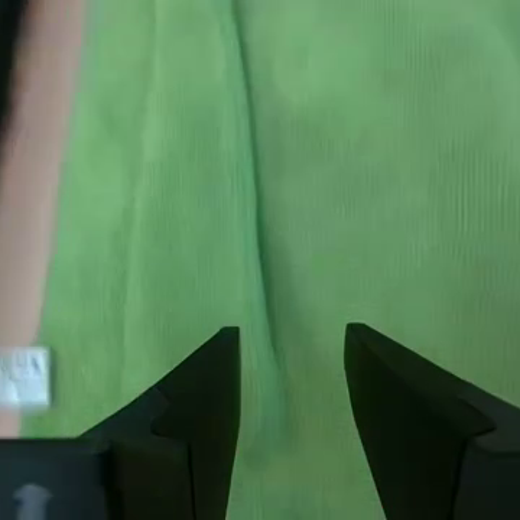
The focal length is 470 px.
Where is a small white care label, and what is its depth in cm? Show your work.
Position in the image: (19, 373)
Opposite edges: (19, 347), (19, 409)
Size in pixels = 409 − 347 = 62 px
Actual size ≈ 2.4 cm
Depth = focal length × actual size / size in pixels = 470 × 2.4 / 62 = 18.2 cm
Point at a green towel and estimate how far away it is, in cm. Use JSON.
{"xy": [337, 168], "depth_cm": 15.9}
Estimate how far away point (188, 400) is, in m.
0.068
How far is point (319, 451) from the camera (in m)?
0.144
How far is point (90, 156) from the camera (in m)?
0.195
